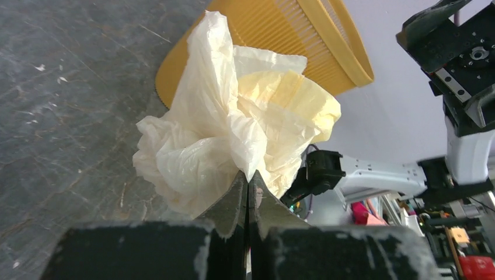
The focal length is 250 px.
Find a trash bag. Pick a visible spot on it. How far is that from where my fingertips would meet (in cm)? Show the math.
Where the fingertips would meet: pixel (248, 172), depth ≈ 14.9 cm
Trash bag: pixel (227, 138), depth ≈ 14.4 cm
Ahead = object depth - fingertip depth = 14.4 - 14.9 = -0.5 cm
Right of the fingertips ≈ -1.2 cm
Down from the fingertips ≈ -2.0 cm
Total distance = sqrt(ahead^2 + right^2 + down^2) = sqrt((-0.5)^2 + (-1.2)^2 + (-2.0)^2) = 2.4 cm
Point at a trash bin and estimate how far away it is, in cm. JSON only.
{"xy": [303, 27], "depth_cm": 29.5}
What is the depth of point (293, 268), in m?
0.029
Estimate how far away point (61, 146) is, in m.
0.300
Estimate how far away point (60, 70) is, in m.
0.332
